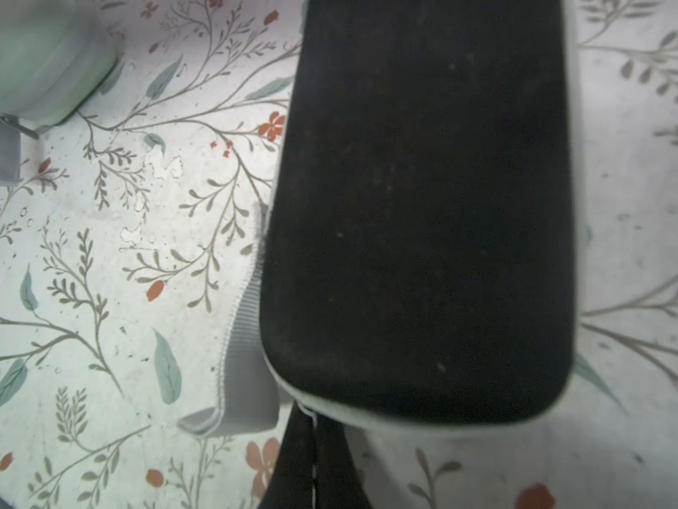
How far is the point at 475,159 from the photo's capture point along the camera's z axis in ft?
0.309

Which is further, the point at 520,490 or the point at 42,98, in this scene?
the point at 42,98

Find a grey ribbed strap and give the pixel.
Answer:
(247, 352)

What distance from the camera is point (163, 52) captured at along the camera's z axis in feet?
0.546

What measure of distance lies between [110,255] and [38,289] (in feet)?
0.170

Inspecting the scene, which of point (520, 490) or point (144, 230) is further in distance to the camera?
point (144, 230)

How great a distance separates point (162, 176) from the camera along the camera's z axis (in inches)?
5.62

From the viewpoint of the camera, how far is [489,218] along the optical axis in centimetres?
9.1

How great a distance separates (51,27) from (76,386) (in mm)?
175

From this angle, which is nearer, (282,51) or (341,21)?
(341,21)

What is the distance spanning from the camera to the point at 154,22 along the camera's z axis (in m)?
0.176

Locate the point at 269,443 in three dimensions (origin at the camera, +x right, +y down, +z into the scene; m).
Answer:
(-0.025, 0.063, 0.101)

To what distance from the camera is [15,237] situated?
6.23 inches

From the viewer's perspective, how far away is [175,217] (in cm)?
13.4

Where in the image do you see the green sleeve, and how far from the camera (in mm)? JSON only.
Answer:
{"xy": [29, 57], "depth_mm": 138}

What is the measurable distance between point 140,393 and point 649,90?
0.713 ft

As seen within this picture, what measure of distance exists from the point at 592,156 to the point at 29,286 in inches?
10.50

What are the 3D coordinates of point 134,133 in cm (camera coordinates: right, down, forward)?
(-12.0, -6.6, 15.5)

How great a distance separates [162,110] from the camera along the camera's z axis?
0.507 feet
